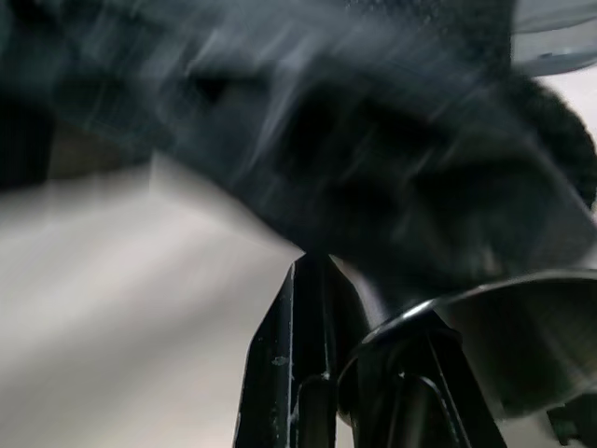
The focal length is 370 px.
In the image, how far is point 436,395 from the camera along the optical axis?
59mm

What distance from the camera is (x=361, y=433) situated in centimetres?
6.4

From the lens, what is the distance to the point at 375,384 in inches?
2.50

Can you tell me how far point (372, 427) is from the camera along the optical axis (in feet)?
0.206

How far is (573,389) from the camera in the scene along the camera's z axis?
0.074m

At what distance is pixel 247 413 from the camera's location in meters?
0.056

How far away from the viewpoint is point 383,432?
62mm

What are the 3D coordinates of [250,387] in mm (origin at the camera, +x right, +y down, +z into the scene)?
(-7, 27, 59)

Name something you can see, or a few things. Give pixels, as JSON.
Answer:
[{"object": "black fabric", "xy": [373, 150]}, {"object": "metal cup", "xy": [485, 346]}]

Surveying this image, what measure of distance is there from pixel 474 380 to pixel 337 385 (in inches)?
0.88

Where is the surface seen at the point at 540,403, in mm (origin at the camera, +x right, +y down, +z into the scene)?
(53, 39, 77)

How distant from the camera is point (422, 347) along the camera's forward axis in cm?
6.3
